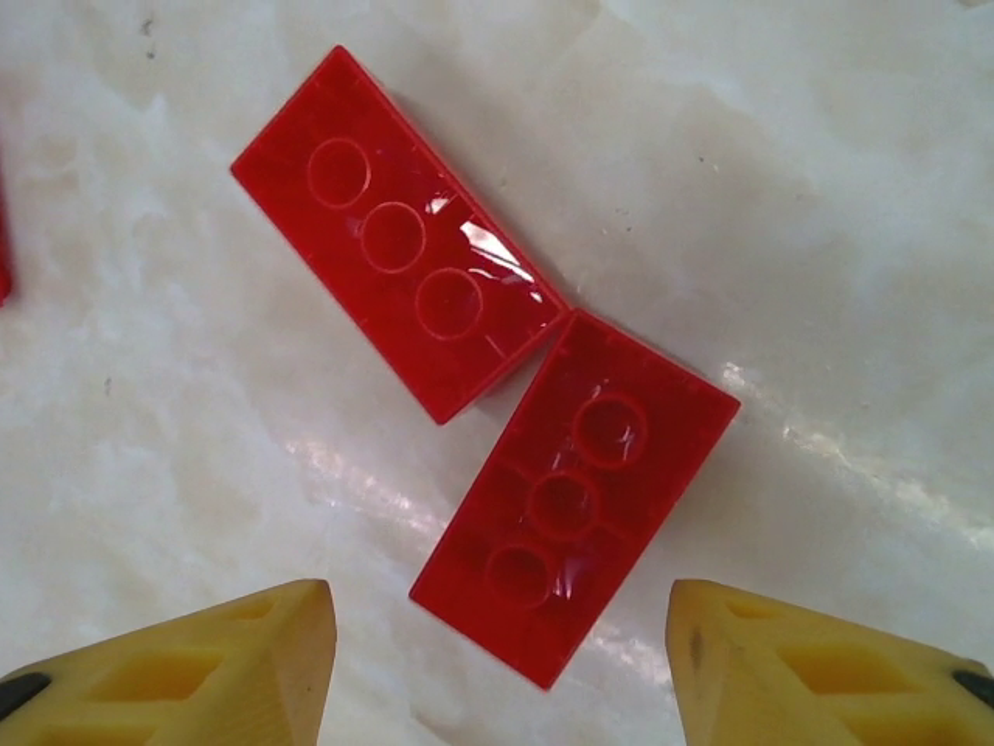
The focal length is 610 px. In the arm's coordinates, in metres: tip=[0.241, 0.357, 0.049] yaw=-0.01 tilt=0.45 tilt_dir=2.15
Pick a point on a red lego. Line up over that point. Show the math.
Red lego: pixel (612, 431)
Where the gripper would land: (527, 563)
Offset right in the image ≈ 0.015 m
Offset up in the image ≈ 0.025 m
Image right, in the arm's axes = (cos(yaw), sin(yaw)) = (cos(-0.01), sin(-0.01)) = (1.000, -0.010)
Image up, in the arm's axes = (-sin(yaw), cos(yaw)) = (0.010, 1.000)
Move = offset right * image right + offset up * image up = 0.015 * (1.000, -0.010) + 0.025 * (0.010, 1.000) = (0.015, 0.025) m
Target = tip + move = (0.241, 0.357) + (0.015, 0.025) = (0.256, 0.382) m
Distance to move = sqrt(0.015^2 + 0.025^2) = 0.029 m
Already lined up (within 0.02 m)? 0.029 >= 0.02, so no
